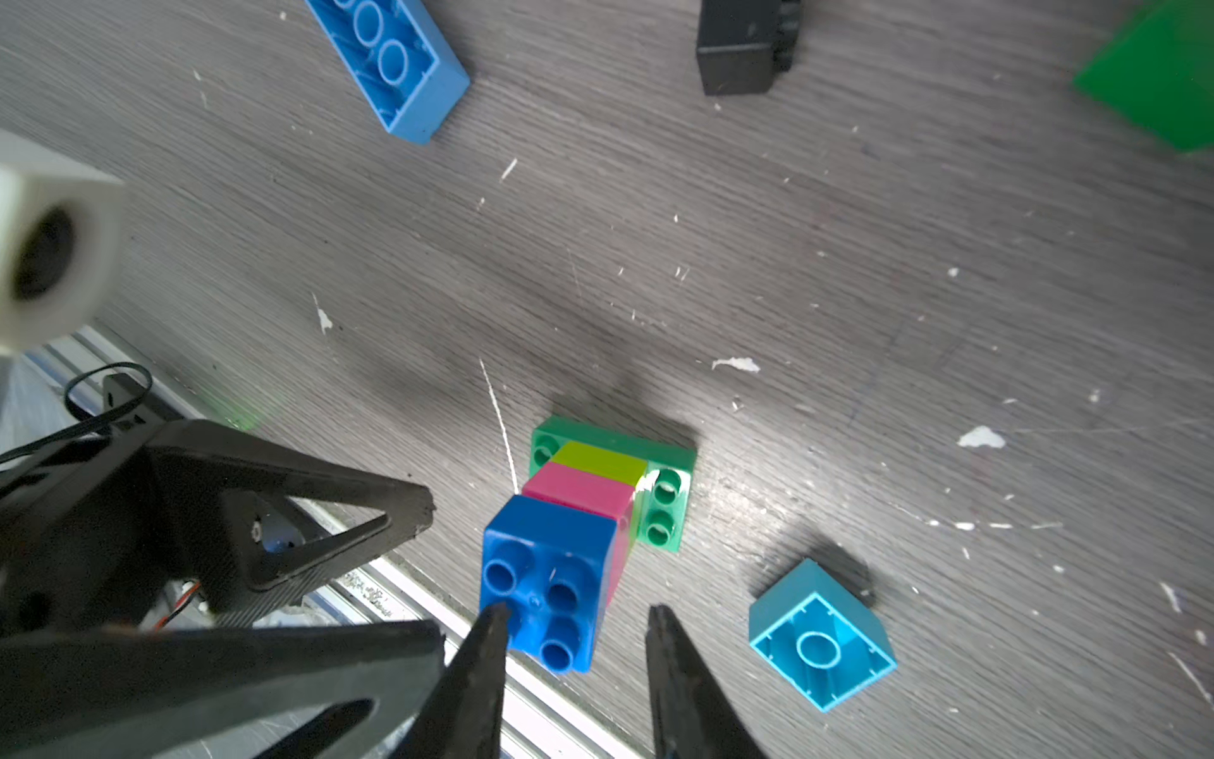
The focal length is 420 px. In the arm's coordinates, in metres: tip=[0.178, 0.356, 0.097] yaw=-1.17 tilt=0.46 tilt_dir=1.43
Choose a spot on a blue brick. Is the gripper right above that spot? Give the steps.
Blue brick: pixel (548, 568)
Where the gripper would land: (614, 574)
Gap right in the image ≈ -0.016 m
Gap up in the image ≈ 0.001 m
Image right, in the arm's axes = (cos(yaw), sin(yaw)) = (cos(-1.17), sin(-1.17)) = (0.390, -0.921)
Image up, in the arm's axes = (-sin(yaw), cos(yaw)) = (0.921, 0.390)
Move = gap right · image right + gap up · image up = -0.016 · (0.390, -0.921) + 0.001 · (0.921, 0.390) = (-0.005, 0.015) m
Target = tip + move = (0.178, 0.356) + (-0.005, 0.015) = (0.173, 0.371) m
Length of the move = √((-0.005)² + 0.015²) = 0.016 m
Lined up (within 0.02 m)? 0.016 < 0.02, so yes
